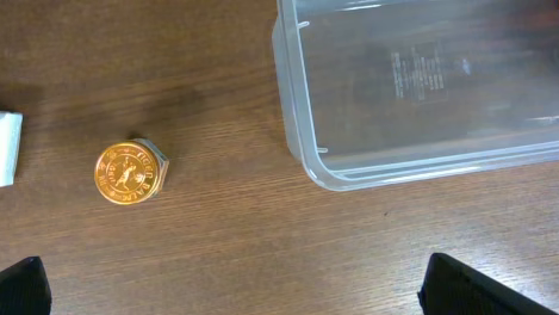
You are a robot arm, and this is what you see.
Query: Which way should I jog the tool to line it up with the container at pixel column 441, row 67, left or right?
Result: In the photo, the container at pixel column 441, row 67 is found to the right of the gripper.
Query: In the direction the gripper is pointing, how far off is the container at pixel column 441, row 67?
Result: Along the gripper's pointing direction, the container at pixel column 441, row 67 lies ahead of the fingertips by 22.7 cm.
